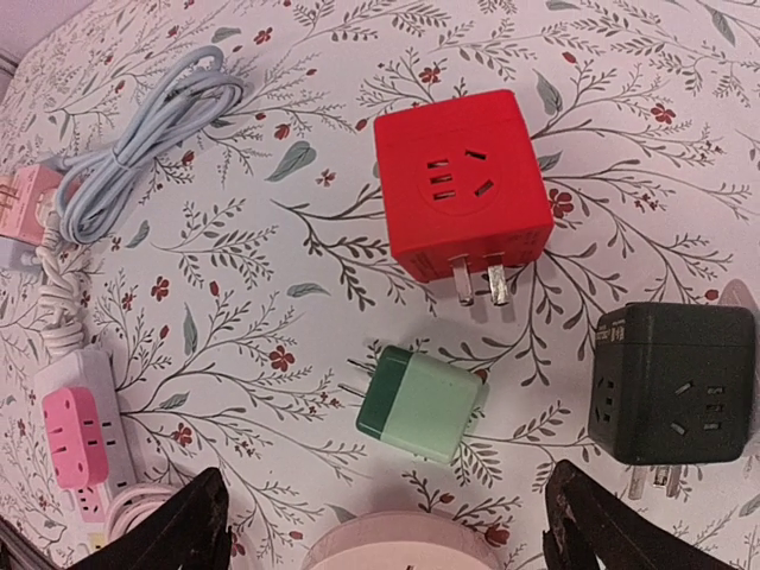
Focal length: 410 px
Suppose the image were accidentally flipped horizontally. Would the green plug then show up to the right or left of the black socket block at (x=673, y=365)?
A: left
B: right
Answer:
B
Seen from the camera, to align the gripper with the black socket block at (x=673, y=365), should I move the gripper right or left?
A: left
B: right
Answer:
B
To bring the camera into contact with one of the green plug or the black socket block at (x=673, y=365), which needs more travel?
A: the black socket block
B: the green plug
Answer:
B
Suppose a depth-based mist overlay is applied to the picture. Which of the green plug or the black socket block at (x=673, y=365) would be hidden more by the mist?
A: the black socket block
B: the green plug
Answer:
B
